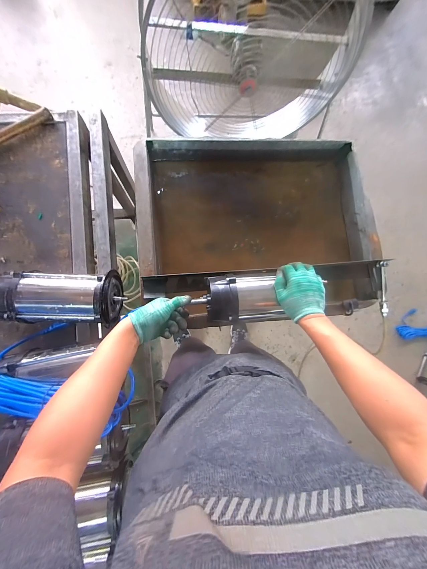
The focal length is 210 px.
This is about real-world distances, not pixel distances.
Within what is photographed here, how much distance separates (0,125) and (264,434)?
977 mm

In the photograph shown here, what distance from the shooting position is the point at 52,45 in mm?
1432

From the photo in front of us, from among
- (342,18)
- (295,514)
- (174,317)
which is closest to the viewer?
(295,514)

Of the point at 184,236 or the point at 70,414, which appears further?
the point at 184,236

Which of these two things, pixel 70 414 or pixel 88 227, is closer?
pixel 70 414

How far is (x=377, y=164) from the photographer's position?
1.69 metres

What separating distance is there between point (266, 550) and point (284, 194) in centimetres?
91.6

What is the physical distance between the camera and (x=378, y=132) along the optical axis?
1626 millimetres

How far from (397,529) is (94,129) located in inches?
36.40

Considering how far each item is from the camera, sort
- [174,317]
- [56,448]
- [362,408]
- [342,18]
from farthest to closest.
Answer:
[342,18] → [174,317] → [362,408] → [56,448]

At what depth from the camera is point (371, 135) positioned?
1.65m

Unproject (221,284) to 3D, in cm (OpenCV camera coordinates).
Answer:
(1.8, 0.0, 51.3)

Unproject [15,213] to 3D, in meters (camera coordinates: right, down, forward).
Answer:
(-0.548, -0.195, 0.582)

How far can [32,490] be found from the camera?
9.37 inches

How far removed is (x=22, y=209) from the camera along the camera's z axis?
0.58 meters

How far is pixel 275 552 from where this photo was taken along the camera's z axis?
150mm

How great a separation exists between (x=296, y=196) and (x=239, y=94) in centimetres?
47.1

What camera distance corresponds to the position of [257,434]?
27.2 centimetres

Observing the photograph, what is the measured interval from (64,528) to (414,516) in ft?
1.04

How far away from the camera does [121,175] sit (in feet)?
2.69

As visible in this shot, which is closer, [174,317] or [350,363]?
[350,363]

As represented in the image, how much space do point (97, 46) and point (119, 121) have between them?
57.4cm

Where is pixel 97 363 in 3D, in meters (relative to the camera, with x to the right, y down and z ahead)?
(-0.196, 0.133, 0.356)
